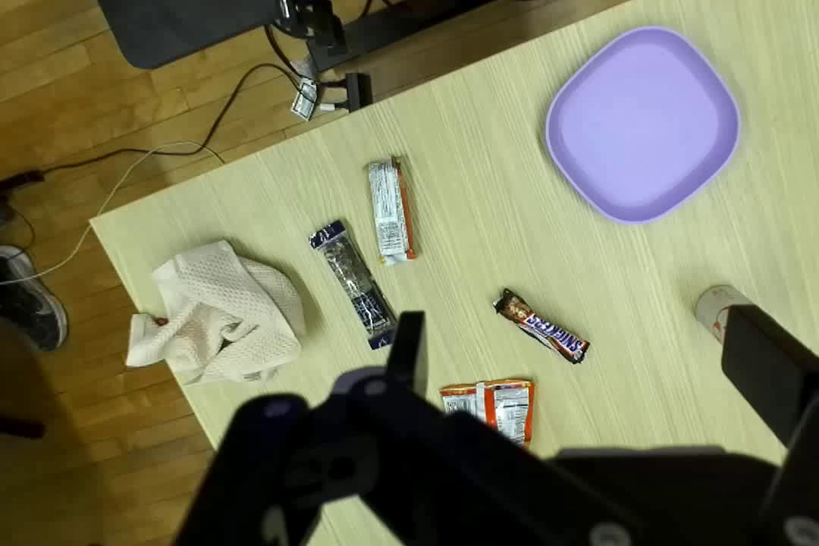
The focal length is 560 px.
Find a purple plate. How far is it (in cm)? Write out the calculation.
Pixel: (644, 116)
Edges: (587, 61), (697, 189)
Apparent size = √((697 − 587)² + (189 − 61)²) = 169 px
True size ≈ 18.5 cm
Distance = focal length × true size / apparent size = 560 × 18.5 / 169 = 61.3 cm
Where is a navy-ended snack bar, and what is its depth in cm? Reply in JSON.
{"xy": [331, 241], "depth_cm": 65.9}
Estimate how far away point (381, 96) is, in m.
1.324
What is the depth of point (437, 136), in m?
0.636
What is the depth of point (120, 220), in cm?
68.1
